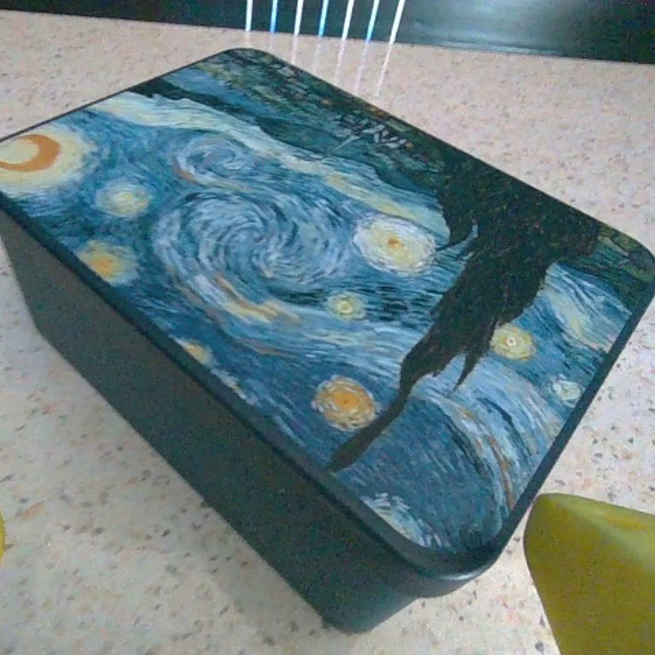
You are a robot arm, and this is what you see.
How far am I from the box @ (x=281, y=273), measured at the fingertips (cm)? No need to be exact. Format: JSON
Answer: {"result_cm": 7}
